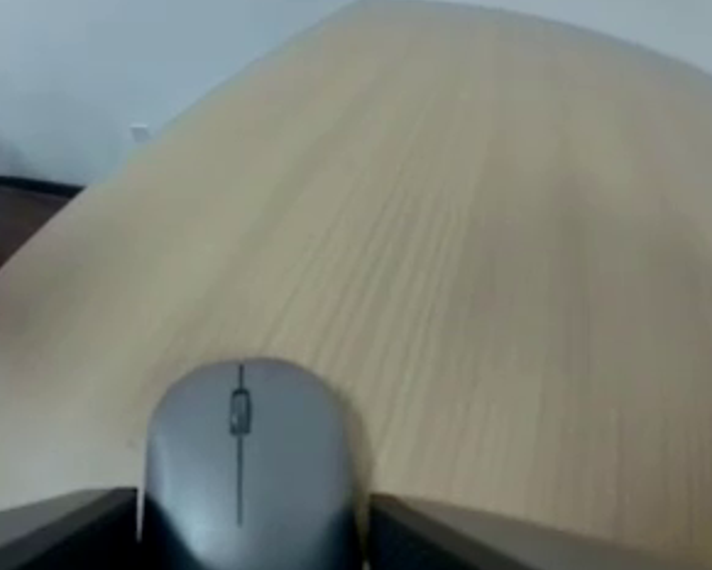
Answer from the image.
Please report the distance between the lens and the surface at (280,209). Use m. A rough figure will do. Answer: 0.19 m
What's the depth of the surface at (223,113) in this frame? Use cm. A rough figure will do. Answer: 28 cm
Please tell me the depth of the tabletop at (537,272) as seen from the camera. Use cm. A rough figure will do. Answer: 17 cm
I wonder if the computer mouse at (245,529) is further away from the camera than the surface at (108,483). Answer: no
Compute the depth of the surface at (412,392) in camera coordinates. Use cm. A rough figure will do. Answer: 13 cm
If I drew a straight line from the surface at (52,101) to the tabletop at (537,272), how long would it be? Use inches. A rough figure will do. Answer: 65 in
